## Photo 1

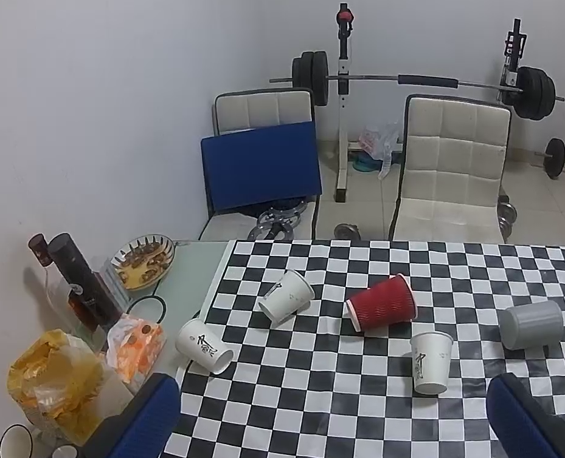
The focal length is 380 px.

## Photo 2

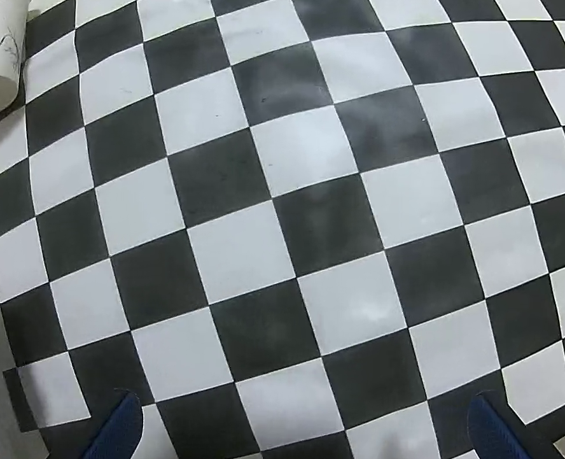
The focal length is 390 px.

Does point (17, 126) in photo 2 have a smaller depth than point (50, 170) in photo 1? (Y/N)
Y
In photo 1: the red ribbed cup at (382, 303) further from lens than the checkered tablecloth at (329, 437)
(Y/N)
Y
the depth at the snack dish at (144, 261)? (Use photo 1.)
86.7 cm
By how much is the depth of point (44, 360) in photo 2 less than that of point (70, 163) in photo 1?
53.7 cm
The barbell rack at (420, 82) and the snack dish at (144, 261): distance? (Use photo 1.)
174.0 cm
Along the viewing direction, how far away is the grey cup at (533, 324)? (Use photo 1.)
52.7 cm
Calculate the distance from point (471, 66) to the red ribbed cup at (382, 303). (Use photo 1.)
208.2 cm
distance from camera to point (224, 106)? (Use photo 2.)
19.5 cm
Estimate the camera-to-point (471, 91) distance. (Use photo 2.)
19.1 cm
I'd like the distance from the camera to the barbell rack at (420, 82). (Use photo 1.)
187.7 cm
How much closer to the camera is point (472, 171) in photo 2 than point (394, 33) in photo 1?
178.4 cm
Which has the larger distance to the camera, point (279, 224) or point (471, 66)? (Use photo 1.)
point (471, 66)
